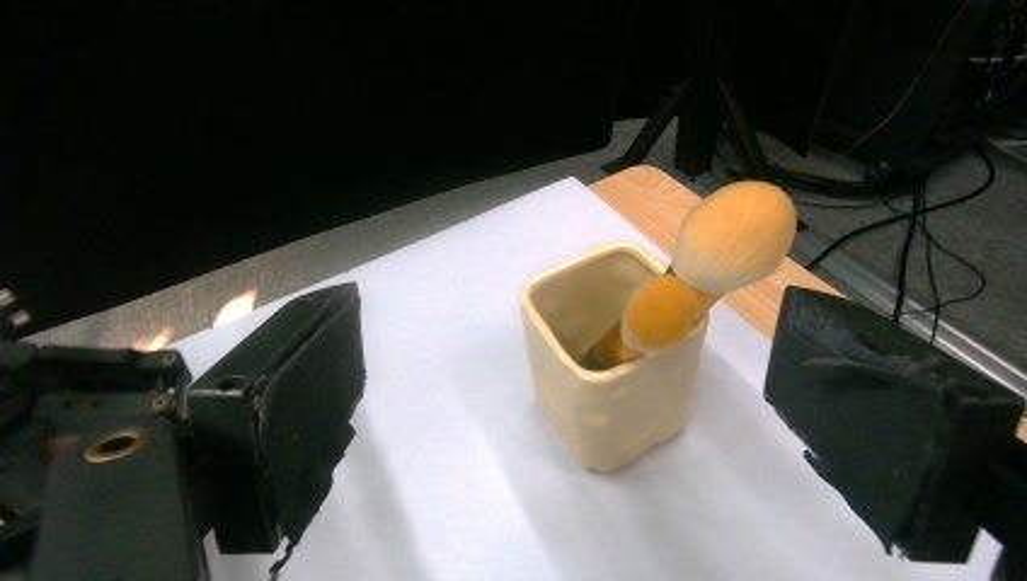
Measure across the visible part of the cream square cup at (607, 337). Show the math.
Actual size ≈ 12.6 cm
Edge pixels: (563, 264), (668, 438)
Apparent size = √((668 − 563)² + (438 − 264)²) = 203 px
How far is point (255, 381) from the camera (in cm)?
6.4
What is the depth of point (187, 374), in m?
0.24
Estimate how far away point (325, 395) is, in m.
0.08
